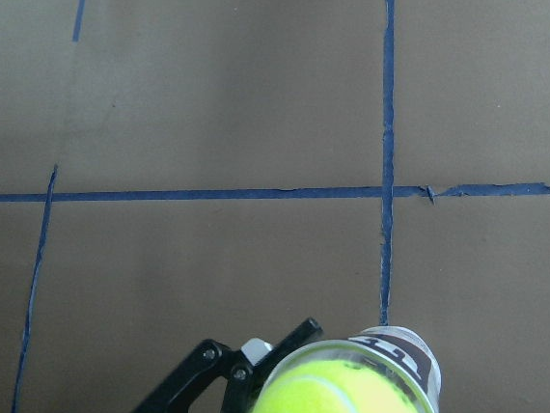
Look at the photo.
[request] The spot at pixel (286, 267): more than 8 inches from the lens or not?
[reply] Yes
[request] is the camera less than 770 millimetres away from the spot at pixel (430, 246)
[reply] Yes
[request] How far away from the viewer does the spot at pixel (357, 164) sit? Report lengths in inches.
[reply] 16.6 inches
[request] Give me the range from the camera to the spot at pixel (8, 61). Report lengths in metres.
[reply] 0.631 metres
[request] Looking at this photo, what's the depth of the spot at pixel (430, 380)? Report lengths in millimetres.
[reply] 172 millimetres
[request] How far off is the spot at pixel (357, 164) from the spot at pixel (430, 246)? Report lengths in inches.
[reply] 4.0 inches
